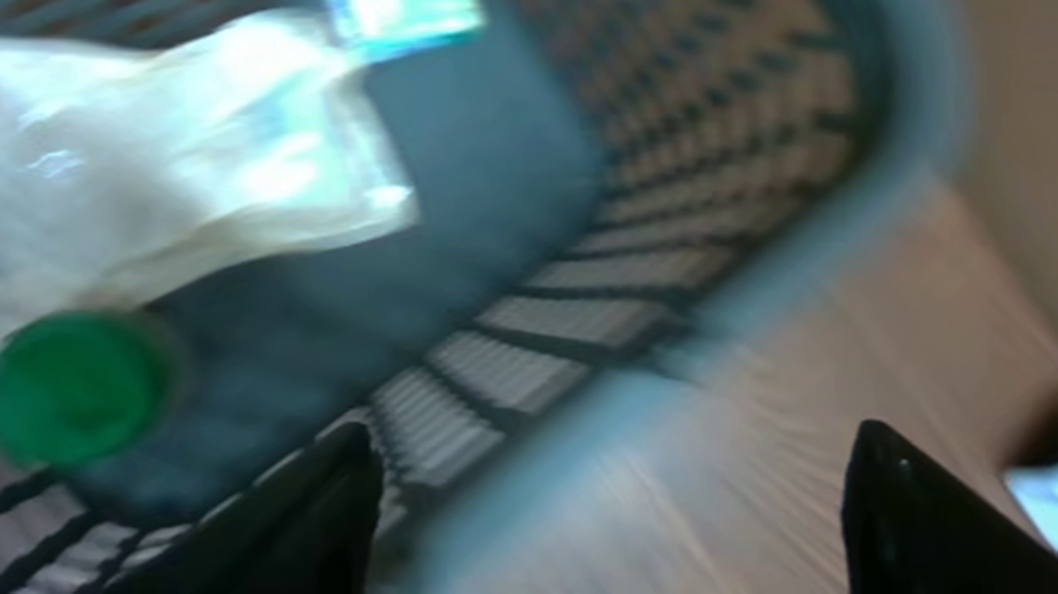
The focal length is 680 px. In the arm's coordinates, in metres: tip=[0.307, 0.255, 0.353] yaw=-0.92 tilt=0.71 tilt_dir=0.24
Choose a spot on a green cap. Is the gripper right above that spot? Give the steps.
Green cap: pixel (79, 373)
Spot straight below the gripper: (404, 373)
Error right in the image ≈ -0.144 m
Error up in the image ≈ 0.003 m
Image right, in the arm's axes = (cos(yaw), sin(yaw)) = (cos(-0.92), sin(-0.92)) = (0.606, -0.796)
Image up, in the arm's axes = (-sin(yaw), cos(yaw)) = (0.796, 0.606)
Move = error right · image right + error up · image up = -0.144 · (0.606, -0.796) + 0.003 · (0.796, 0.606) = (-0.085, 0.116) m
New position = tip + move = (0.307, 0.255) + (-0.085, 0.116) = (0.222, 0.371) m
Distance to move = √((-0.085)² + 0.116²) = 0.144 m
Lined up (within 0.02 m)? 0.144 ≥ 0.02, so no
